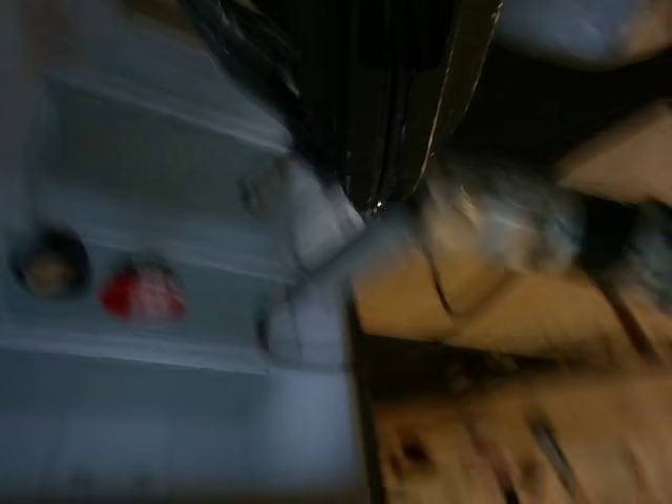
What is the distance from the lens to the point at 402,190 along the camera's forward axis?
0.093m

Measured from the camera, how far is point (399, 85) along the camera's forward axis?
0.068 m

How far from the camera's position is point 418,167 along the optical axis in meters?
0.085

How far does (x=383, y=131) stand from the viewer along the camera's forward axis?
0.249 feet

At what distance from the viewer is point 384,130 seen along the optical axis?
0.248ft

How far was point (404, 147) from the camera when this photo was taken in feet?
0.260

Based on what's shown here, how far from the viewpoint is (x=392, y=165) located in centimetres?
8.4

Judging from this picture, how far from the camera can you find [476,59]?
67mm

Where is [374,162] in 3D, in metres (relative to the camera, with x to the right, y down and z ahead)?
(0.008, -0.019, 0.084)

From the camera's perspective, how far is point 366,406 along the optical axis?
1.742 feet
